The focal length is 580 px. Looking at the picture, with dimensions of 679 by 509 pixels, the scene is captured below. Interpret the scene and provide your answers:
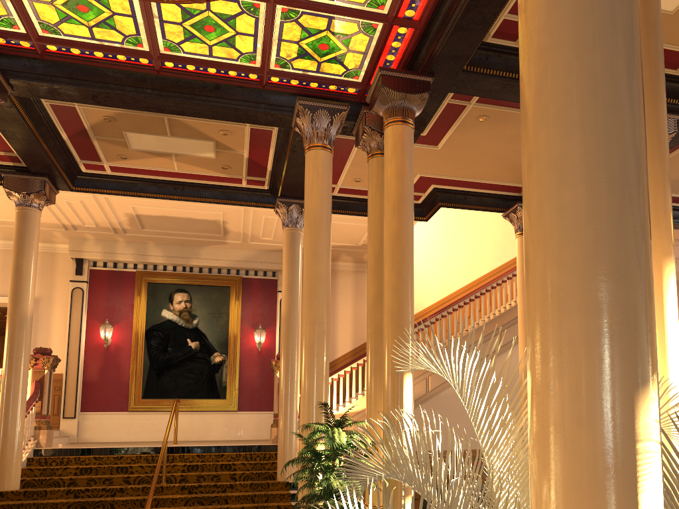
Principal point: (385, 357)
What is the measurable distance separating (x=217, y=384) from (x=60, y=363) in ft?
12.0

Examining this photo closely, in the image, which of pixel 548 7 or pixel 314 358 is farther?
pixel 314 358

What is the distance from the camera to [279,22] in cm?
619

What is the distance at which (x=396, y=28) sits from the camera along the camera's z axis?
630cm

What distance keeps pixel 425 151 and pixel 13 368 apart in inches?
285

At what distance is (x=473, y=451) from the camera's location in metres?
12.2

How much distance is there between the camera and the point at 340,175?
10.1 metres

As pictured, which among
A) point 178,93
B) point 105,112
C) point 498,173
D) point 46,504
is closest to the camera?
point 178,93

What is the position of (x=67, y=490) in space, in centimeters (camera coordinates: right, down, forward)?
(-485, 206, 888)

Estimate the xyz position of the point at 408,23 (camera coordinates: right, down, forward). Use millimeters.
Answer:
(199, -3579, 6181)

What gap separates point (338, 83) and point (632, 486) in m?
7.03

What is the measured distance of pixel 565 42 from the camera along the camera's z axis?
5.25 feet

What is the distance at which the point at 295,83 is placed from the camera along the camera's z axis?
24.0ft

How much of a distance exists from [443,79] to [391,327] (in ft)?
9.85

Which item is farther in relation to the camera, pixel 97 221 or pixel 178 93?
pixel 97 221

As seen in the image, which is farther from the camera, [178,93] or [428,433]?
[428,433]

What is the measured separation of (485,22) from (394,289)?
2.84 metres

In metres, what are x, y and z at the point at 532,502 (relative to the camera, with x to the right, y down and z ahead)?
(0.41, 0.40, 1.59)

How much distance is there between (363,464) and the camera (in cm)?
188

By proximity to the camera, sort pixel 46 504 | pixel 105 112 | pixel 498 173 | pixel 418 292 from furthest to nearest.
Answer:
pixel 418 292 → pixel 498 173 → pixel 46 504 → pixel 105 112

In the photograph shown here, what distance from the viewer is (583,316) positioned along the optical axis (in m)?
1.50

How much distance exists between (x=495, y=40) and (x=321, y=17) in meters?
1.97

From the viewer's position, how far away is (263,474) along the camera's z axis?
993 cm
